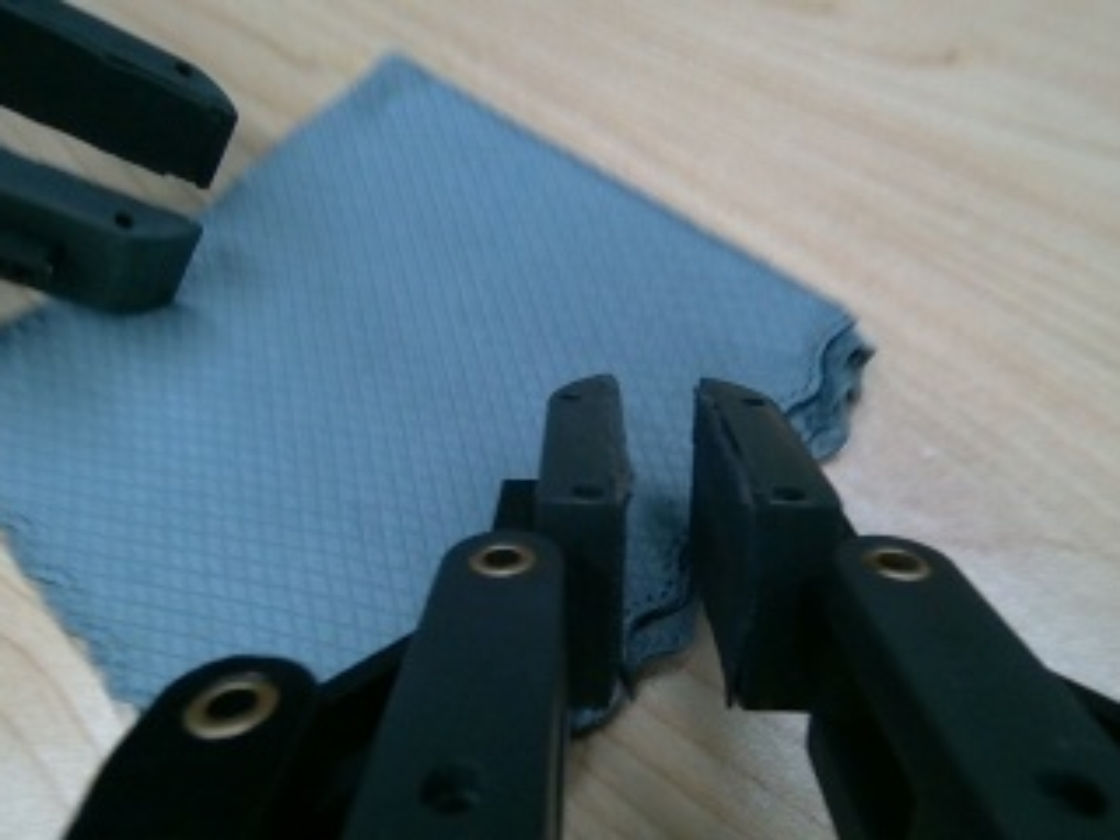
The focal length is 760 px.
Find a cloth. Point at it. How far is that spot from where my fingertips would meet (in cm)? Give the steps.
Where the fingertips would meet: at (654, 464), depth ≈ 11.2 cm
Cloth: at (232, 456), depth ≈ 12.8 cm
Ahead = object depth - fingertip depth = 12.8 - 11.2 = 1.6 cm
Right of the fingertips ≈ -7.0 cm
Down from the fingertips ≈ 0.0 cm
Straight-line distance = sqrt(ahead^2 + right^2 + down^2) = sqrt(1.6^2 + (-7.0)^2 + 0.0^2) = 7.2 cm
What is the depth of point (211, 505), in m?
0.12
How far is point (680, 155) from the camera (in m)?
0.16
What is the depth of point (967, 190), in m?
0.15
